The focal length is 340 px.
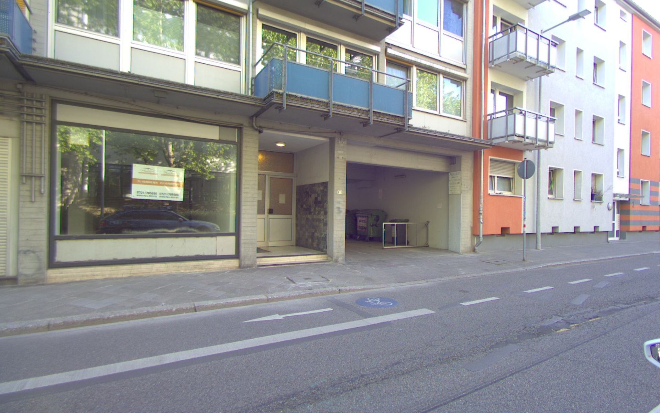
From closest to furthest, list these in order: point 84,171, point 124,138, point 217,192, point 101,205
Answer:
1. point 124,138
2. point 217,192
3. point 84,171
4. point 101,205

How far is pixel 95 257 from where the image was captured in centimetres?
681

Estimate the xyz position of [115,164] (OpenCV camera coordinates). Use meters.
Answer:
(-10.41, -2.06, 16.23)

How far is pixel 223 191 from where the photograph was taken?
29.8 ft

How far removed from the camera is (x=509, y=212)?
43.7 feet

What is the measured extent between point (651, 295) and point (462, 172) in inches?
258

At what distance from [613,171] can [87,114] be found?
77.4 feet

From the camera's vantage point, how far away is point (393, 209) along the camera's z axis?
15377 millimetres

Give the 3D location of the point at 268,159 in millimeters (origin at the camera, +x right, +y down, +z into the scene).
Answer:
(-2083, -1556, 11108)

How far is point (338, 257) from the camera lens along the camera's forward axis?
31.1ft

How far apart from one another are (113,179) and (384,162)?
15.7 meters

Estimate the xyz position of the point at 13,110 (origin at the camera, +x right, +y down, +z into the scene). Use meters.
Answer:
(-5.79, -1.71, 6.13)

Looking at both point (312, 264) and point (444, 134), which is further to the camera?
point (444, 134)

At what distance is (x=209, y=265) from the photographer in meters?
7.86

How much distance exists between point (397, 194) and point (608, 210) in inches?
513

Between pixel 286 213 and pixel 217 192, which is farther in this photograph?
pixel 286 213

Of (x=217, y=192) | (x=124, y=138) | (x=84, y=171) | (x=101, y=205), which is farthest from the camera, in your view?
(x=101, y=205)

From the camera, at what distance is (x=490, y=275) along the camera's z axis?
848cm

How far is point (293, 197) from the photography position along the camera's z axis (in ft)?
37.8

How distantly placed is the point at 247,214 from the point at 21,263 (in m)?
4.22

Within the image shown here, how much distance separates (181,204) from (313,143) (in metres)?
11.2

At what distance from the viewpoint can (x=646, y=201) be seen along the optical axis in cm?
2017

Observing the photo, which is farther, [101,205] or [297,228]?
[101,205]
